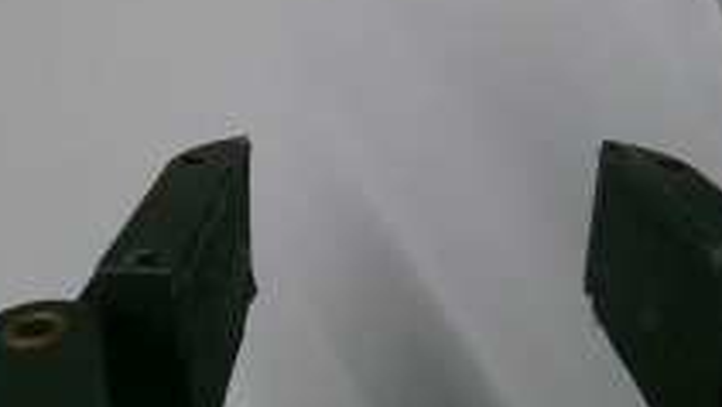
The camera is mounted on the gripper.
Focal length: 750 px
Which has the larger distance to the camera, the spot at column 121, row 117 or the spot at column 456, row 251?
The spot at column 121, row 117
Which has the larger distance to the camera, the spot at column 361, row 49 or the spot at column 118, row 268?
The spot at column 361, row 49
Looking at this photo, what's the depth of the spot at column 131, row 200? Roughly is fine. Don't use digits.
Seventeen centimetres
